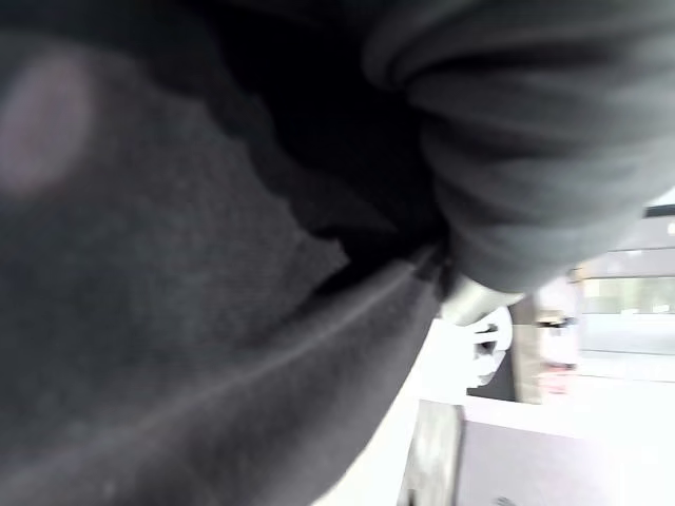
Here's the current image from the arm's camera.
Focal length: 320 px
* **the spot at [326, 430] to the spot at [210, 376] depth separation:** 3.2 cm
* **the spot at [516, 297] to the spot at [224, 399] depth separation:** 2.6 cm
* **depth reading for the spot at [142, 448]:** 9.4 cm
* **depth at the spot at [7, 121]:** 7.3 cm
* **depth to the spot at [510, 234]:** 8.7 cm
